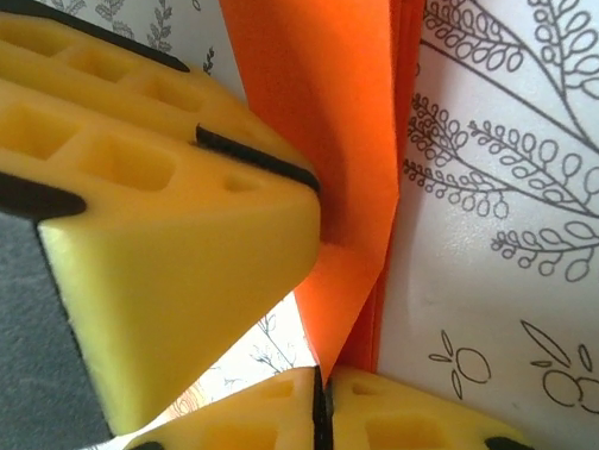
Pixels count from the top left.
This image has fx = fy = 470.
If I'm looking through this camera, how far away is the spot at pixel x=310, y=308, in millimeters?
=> 88 millimeters, roughly.
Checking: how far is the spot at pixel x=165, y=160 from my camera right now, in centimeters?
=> The depth is 6.2 centimeters.
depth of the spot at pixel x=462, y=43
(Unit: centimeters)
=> It's about 5.9 centimeters away.
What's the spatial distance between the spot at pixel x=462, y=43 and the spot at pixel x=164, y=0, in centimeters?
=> roughly 7.3 centimeters
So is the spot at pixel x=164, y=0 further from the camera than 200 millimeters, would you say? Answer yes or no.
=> no
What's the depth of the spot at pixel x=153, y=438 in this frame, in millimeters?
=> I'd estimate 66 millimeters.
